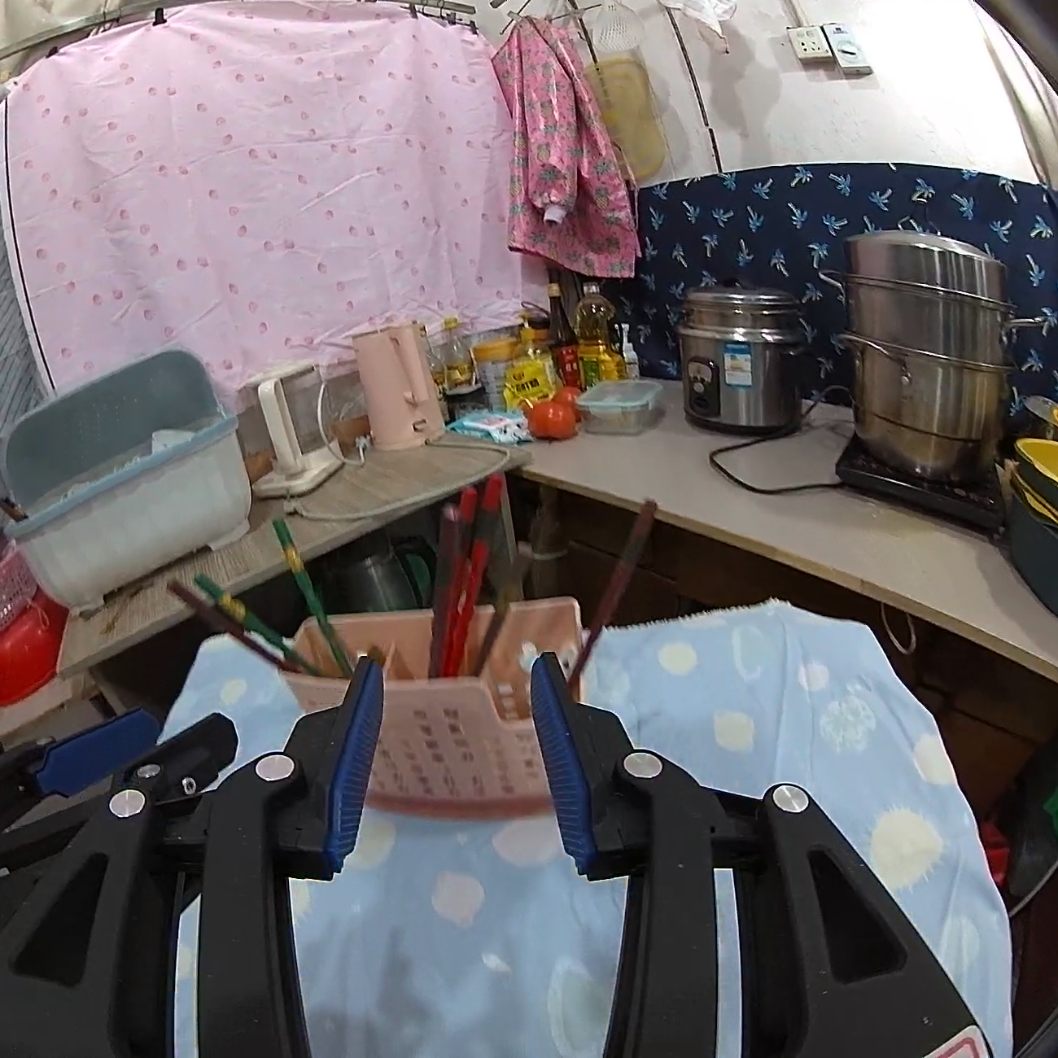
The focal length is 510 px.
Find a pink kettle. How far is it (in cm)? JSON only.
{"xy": [396, 380], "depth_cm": 90.6}
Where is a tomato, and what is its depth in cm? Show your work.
Position in the image: (550, 420)
Edges: (526, 419), (576, 419)
Apparent size = 576 - 526 = 50 px
Real size ≈ 9.4 cm
Distance = focal length * real size / apparent size = 510 * 9.4 / 50 = 95.9 cm
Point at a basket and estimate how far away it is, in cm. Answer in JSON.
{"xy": [460, 747], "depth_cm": 29.3}
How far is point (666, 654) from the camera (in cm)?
40.9
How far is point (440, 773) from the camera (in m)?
0.31
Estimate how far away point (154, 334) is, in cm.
74.4
